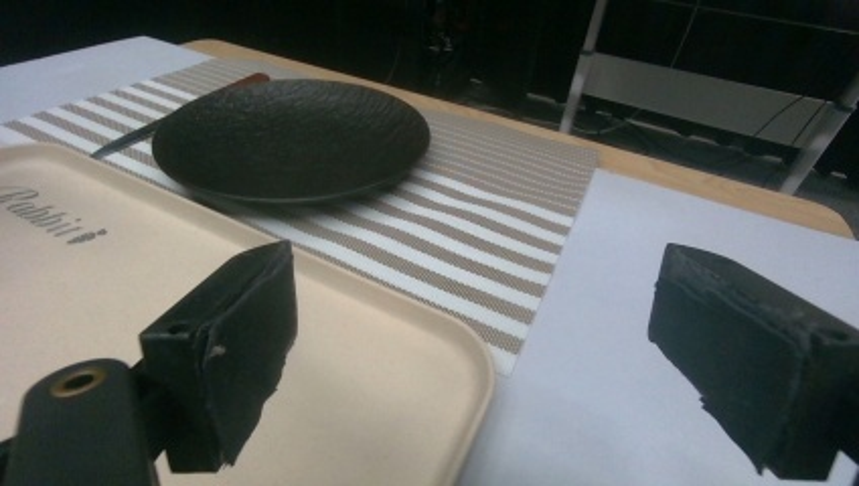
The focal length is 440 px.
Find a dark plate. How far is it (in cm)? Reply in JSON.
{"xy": [296, 140], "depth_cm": 36.6}
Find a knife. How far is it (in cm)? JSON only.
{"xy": [140, 134], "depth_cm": 36.5}
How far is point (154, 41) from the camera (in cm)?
55.6
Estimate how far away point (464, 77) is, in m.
2.104
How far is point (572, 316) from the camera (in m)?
0.247
